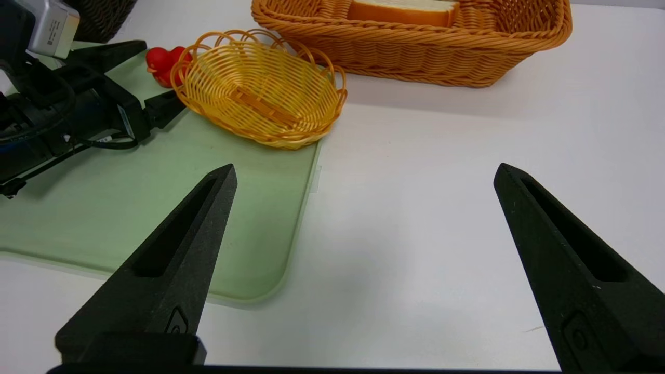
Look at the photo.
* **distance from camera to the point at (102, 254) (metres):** 0.306
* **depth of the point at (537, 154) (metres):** 0.332
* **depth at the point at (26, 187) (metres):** 0.345
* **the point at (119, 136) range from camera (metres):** 0.348
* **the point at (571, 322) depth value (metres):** 0.075
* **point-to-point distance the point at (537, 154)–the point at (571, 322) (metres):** 0.304
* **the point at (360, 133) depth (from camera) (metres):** 0.356
